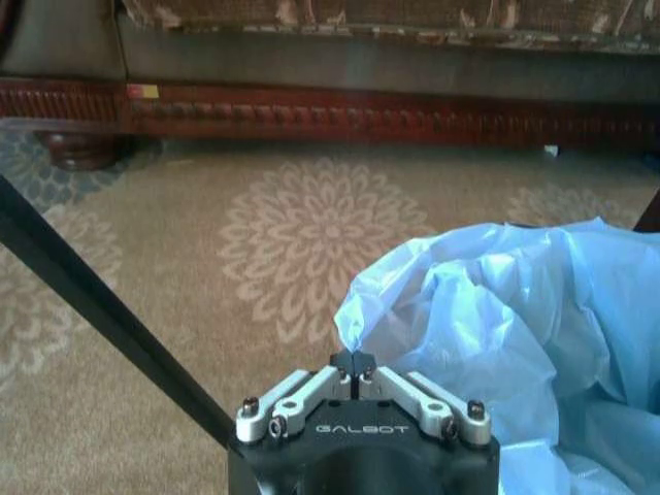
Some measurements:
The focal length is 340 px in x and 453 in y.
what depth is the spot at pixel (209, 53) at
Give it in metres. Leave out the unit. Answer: 0.646
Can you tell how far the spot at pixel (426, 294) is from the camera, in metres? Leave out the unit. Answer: 0.214
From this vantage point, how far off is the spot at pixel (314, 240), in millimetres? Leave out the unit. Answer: 678
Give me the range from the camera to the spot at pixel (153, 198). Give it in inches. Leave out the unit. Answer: 28.0
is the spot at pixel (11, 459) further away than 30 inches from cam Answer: no
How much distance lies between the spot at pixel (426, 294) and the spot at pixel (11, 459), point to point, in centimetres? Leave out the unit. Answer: 51.0
